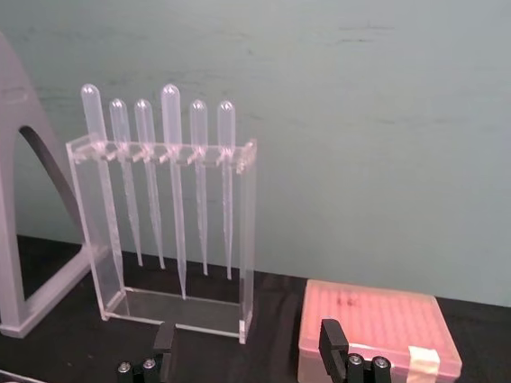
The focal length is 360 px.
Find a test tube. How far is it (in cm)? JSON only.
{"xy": [119, 114], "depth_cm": 28.8}
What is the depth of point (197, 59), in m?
0.641
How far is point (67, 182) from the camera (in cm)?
40.2
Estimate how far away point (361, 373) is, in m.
0.132
